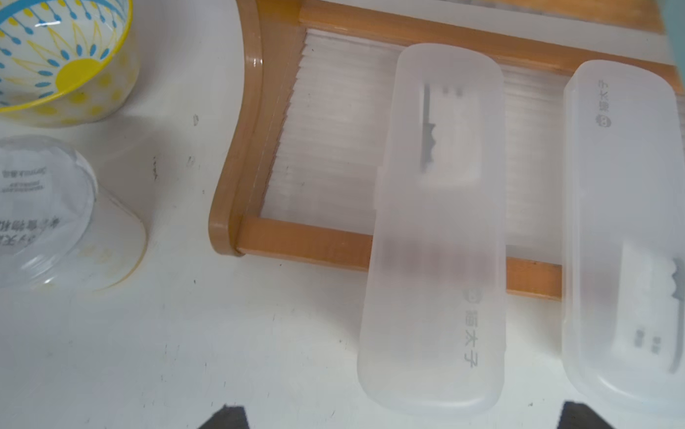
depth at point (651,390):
151 mm
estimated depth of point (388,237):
180 mm
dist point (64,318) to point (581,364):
296 mm
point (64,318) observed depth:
214 mm
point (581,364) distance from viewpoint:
162 mm
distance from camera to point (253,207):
211 mm
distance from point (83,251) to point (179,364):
76 mm
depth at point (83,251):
176 mm
